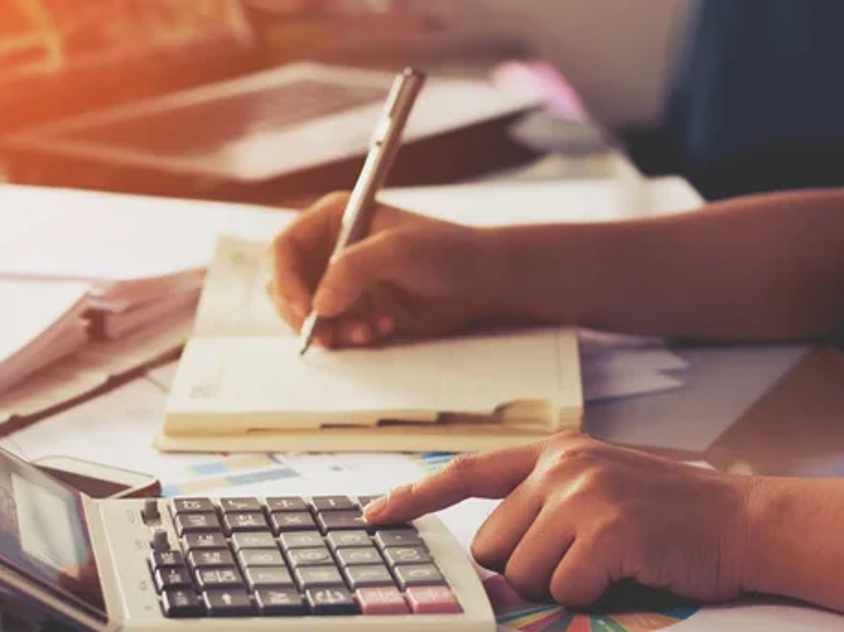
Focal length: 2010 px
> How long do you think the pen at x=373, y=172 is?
140 mm
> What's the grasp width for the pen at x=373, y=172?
11 mm
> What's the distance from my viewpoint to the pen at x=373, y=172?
918 mm
